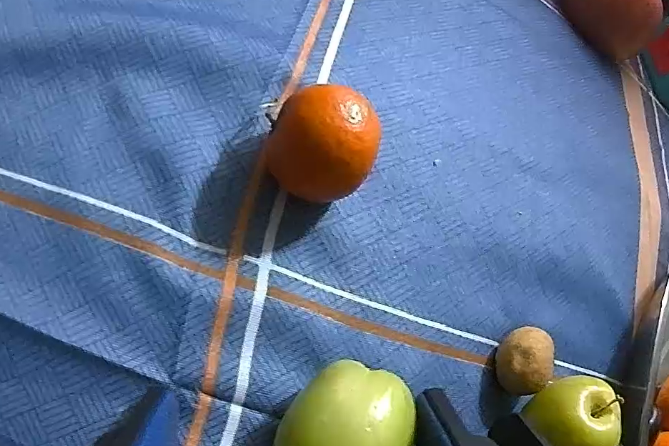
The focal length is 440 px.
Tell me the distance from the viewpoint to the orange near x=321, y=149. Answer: 11.5 cm
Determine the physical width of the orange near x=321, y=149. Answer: 3.0 cm
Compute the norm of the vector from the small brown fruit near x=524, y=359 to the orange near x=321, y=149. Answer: 10.1 cm
